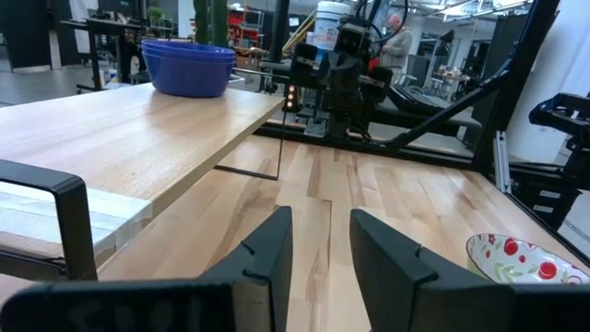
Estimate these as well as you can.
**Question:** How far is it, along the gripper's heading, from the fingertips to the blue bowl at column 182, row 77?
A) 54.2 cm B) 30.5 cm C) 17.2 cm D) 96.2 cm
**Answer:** B) 30.5 cm

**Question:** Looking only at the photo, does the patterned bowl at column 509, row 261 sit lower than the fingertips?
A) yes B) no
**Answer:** A) yes

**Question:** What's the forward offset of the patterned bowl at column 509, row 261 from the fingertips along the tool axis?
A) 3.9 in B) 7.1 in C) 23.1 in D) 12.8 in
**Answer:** B) 7.1 in

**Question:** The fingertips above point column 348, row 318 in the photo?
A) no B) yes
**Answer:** B) yes

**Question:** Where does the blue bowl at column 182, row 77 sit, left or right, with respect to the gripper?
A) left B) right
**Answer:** A) left

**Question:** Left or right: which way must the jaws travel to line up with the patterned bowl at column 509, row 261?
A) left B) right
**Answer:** B) right

